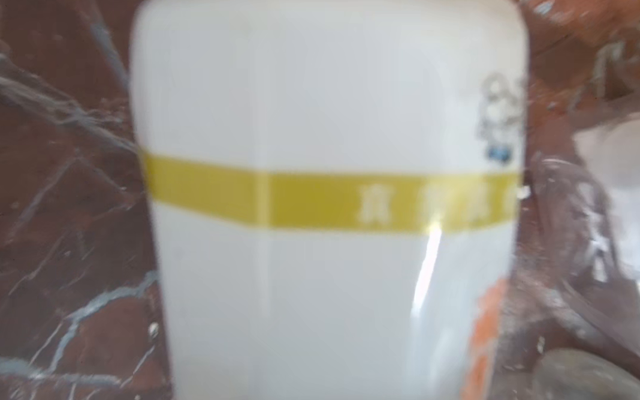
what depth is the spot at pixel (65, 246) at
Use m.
About 0.142m.
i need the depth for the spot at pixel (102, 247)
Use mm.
It's roughly 143mm from the lens.
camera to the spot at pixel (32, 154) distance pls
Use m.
Depth: 0.135m.
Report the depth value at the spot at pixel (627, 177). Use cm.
The camera is 10.6cm from the spot at pixel (627, 177).
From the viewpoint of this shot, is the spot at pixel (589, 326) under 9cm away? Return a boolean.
false
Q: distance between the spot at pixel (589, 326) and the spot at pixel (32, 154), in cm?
approx 20.6cm
